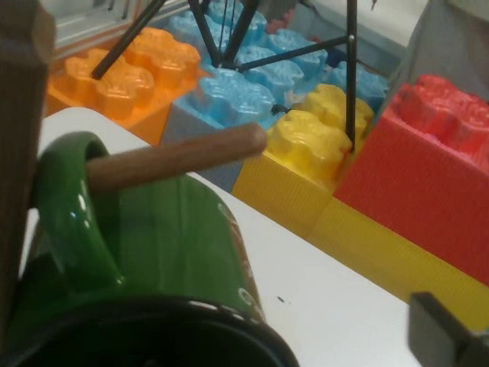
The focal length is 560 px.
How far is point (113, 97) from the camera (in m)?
0.813
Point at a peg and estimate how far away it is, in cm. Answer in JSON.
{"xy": [175, 159], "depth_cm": 13.9}
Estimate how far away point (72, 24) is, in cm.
90.1
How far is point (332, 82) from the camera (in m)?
1.152
